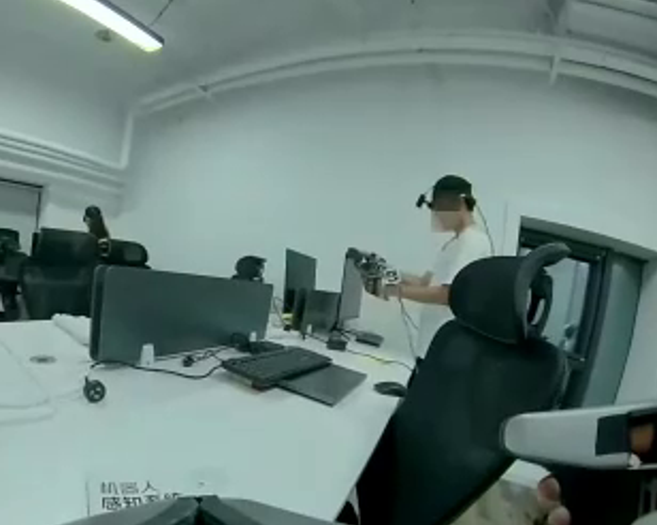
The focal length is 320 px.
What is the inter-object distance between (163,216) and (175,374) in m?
3.024

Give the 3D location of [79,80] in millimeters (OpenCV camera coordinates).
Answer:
(-2315, -2101, 2587)

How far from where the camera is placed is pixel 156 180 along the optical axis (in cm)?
334.5

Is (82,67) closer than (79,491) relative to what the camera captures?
No

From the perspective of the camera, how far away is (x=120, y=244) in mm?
1821

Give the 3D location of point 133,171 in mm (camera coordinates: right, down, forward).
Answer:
(-2262, -1238, 3485)

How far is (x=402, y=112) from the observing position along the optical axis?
107.32 inches

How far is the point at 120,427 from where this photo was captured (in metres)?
0.379

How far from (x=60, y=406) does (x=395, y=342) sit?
7.152 feet

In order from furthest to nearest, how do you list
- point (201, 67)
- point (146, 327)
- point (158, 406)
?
point (201, 67) > point (146, 327) > point (158, 406)

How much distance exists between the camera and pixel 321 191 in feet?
9.191

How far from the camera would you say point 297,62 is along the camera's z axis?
273.1 centimetres

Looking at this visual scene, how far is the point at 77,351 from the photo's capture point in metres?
0.656

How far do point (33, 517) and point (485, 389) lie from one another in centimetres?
63.0

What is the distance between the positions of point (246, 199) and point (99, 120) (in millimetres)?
1939

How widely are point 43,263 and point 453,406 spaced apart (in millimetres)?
1597

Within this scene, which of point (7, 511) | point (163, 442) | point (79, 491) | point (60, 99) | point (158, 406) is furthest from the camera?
point (60, 99)

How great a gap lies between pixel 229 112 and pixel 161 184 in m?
1.084

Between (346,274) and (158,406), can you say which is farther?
(346,274)

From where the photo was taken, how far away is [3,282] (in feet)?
5.744

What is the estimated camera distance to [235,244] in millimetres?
2939

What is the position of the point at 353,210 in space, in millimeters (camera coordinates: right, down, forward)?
(197, -410, 2705)

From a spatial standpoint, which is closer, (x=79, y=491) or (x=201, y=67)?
(x=79, y=491)
